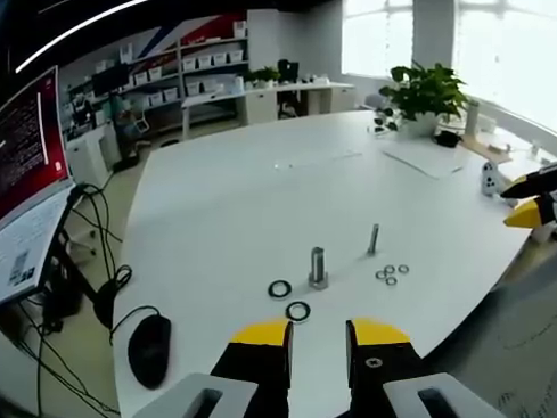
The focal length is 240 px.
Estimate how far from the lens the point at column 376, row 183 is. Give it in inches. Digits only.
23.1
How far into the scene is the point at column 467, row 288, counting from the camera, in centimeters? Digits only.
28.5
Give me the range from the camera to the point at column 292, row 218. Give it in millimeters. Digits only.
498
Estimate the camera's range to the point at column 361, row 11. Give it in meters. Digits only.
2.833
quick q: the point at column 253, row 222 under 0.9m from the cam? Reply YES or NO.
YES
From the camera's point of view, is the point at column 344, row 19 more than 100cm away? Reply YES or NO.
YES
